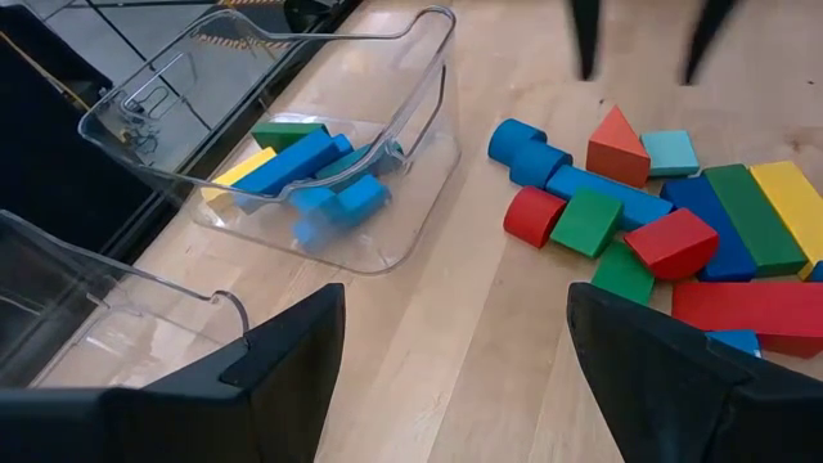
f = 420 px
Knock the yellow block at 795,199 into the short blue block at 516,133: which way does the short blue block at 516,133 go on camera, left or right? left
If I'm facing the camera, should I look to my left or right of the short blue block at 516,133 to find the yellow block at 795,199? left
